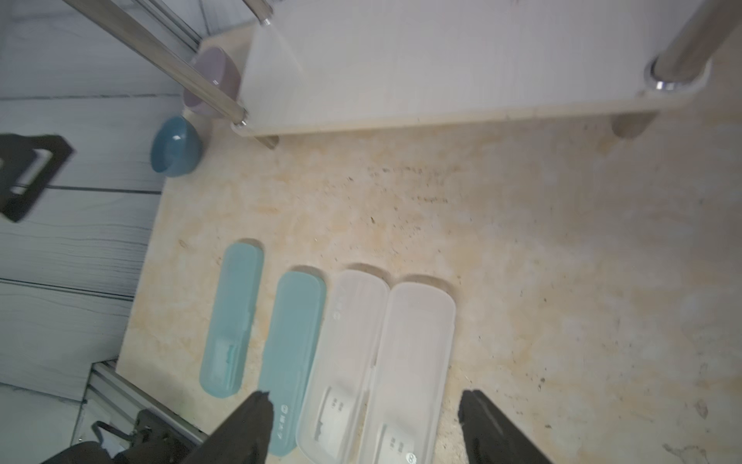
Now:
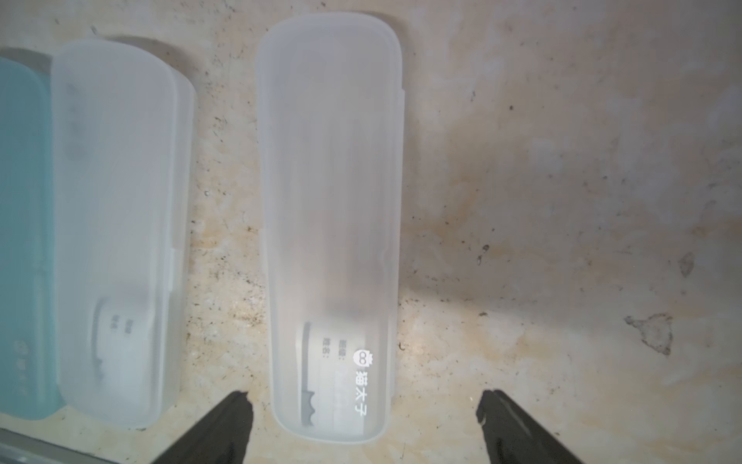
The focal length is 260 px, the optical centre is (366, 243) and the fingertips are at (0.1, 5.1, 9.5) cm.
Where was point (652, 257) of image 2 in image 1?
[669, 399]
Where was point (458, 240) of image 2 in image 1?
[523, 373]
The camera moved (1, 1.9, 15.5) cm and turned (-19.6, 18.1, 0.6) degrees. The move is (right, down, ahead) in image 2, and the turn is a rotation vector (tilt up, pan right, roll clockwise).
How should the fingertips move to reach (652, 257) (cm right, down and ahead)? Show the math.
Same point in image 1: (669, 399)
Lens distortion: small
Corrected for the turn = (669, 399) rotated by (19.6, -18.1, -0.6) degrees = (506, 272)
Parallax in x = 506 - 652 = -146 px
Pixels from centre = 506 - 366 = 140 px
Depth = (focal length * move right - pixels from centre * move ahead) / parallax = (260 * 1 - 140 * 15.5) / (-146) = (260 - 2170) / (-146) = -1910 / (-146) = 13.1 cm
Right of the camera = (x - centre x) * depth / focal length = (652 - 366) * 13.1 / 260 = 14.4 cm
Down from the camera = (y - centre y) * depth / focal length = (257 - 243) * 13.1 / 260 = 0.7 cm
Offset = (right, down, depth) - fingertips = (14.4, 0.7, 13.1) - (0.1, 5.1, 9.5) = (14.3, -4.4, 3.6) cm
Between the fingers? no
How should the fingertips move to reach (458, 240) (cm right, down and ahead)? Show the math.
Same point in image 1: (523, 373)
Lens distortion: small
Corrected for the turn = (523, 373) rotated by (19.6, -18.1, -0.6) degrees = (418, 265)
Parallax in x = 418 - 458 = -40 px
Pixels from centre = 418 - 366 = 52 px
Depth = (focal length * move right - pixels from centre * move ahead) / parallax = (260 * 1 - 52 * 15.5) / (-40) = (260 - 806) / (-40) = -546 / (-40) = 13.7 cm
Right of the camera = (x - centre x) * depth / focal length = (458 - 366) * 13.7 / 260 = 4.8 cm
Down from the camera = (y - centre y) * depth / focal length = (240 - 243) * 13.7 / 260 = -0.2 cm
Offset = (right, down, depth) - fingertips = (4.8, -0.2, 13.7) - (0.1, 5.1, 9.5) = (4.7, -5.3, 4.2) cm
Between the fingers? no
